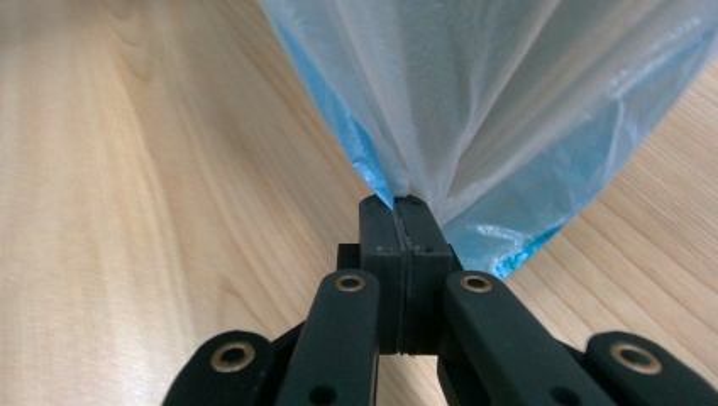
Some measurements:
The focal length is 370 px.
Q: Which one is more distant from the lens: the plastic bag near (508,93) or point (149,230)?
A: point (149,230)
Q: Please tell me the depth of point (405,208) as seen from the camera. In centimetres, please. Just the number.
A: 9.8
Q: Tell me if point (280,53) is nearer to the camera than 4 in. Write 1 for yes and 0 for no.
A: 0
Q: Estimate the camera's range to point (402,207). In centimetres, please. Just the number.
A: 10.0
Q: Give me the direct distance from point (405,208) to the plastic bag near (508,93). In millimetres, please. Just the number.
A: 42
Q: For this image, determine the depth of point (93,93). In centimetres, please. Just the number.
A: 20.1
